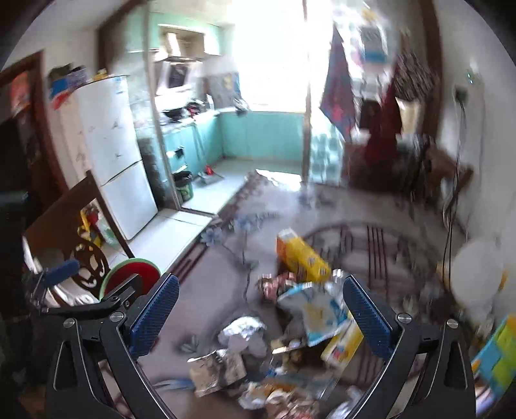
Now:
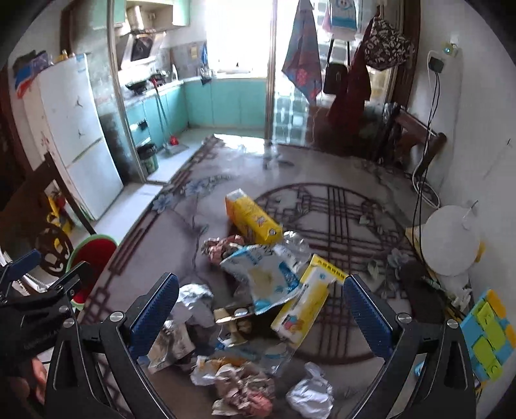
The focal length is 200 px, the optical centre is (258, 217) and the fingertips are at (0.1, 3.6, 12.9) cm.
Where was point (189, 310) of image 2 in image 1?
[245, 341]
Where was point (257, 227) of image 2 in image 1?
[309, 267]
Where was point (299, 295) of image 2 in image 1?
[346, 328]
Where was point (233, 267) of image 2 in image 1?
[289, 304]
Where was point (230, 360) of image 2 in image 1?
[280, 386]
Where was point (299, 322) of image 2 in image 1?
[346, 352]
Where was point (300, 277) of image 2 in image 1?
[347, 313]
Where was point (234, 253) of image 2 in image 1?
[290, 291]
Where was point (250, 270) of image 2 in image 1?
[305, 306]
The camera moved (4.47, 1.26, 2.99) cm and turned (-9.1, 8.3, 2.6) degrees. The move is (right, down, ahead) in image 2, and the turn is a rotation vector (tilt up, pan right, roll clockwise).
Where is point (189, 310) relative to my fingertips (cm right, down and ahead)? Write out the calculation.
Same point in image 1: (245, 341)
Lens distortion: too large to triangulate
Depth ≈ 23.2 cm
Right of the camera ≈ -9.2 cm
Down from the camera ≈ 12.2 cm
From the fingertips = (right, down, depth) - fingertips = (-9.2, 12.2, 23.2) - (0.1, 3.6, 12.9) = (-9.3, 8.6, 10.3) cm
Between the fingers? no
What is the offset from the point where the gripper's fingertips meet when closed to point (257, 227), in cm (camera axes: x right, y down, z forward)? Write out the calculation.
Same point in image 1: (309, 267)
Lens distortion: too large to triangulate
Depth ≈ 33.4 cm
Right of the camera = (x - centre x) · depth / focal length = (257 - 258) · 33.4 / 200 = -0.2 cm
Down from the camera = (y - centre y) · depth / focal length = (227 - 217) · 33.4 / 200 = 1.7 cm
From the fingertips = (right, down, depth) - fingertips = (-0.2, 1.7, 33.4) - (0.1, 3.6, 12.9) = (-0.3, -1.9, 20.5) cm
Between the fingers? no
